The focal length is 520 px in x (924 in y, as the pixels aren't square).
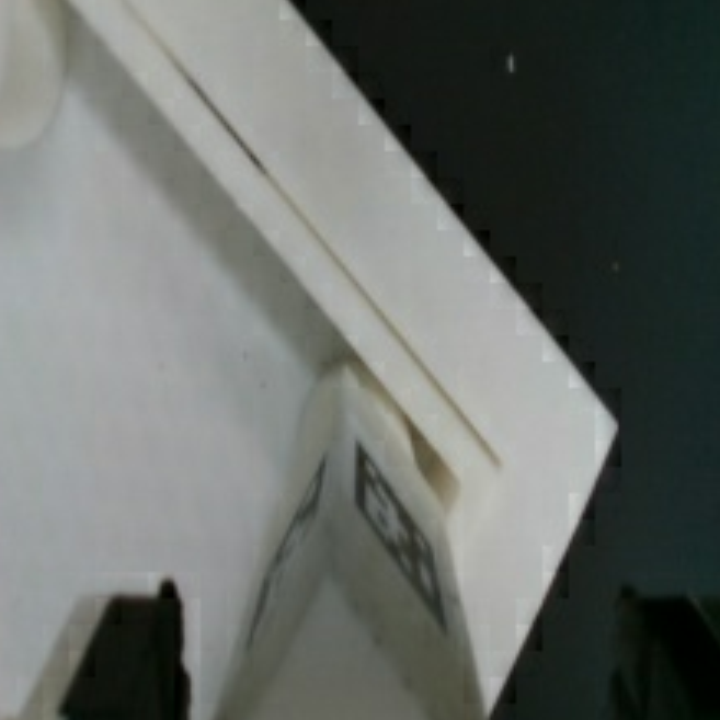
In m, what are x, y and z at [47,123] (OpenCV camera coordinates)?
(-0.082, -0.035, 0.138)

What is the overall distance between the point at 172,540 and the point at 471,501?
8.7cm

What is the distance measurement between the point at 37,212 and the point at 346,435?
98 mm

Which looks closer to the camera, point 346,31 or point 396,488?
point 396,488

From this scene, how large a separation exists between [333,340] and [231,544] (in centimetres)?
4.6

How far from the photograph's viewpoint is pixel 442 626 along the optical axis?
85 mm

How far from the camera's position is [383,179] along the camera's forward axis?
0.117 metres

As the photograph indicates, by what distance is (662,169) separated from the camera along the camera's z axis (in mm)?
145

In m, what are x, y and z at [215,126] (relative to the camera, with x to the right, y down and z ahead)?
(-0.032, -0.029, 0.115)

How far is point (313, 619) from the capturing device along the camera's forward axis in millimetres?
63

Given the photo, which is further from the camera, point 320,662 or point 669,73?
point 669,73

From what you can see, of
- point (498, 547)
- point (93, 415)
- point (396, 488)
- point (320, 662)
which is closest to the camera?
point (320, 662)

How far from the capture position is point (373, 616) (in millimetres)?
67

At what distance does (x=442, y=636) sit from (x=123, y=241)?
107 millimetres

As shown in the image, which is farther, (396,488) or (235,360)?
(235,360)

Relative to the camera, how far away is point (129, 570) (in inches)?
6.05

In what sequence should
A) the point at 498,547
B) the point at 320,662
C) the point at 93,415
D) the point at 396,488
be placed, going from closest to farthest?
the point at 320,662 < the point at 396,488 < the point at 498,547 < the point at 93,415

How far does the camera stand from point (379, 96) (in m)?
0.142

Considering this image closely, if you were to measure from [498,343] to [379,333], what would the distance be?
2.8cm

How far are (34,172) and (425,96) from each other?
0.347 ft

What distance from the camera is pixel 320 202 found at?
0.384 feet

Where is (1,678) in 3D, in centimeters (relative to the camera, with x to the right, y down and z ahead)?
(-10.8, 5.4, 15.8)

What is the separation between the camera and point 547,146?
0.472 ft
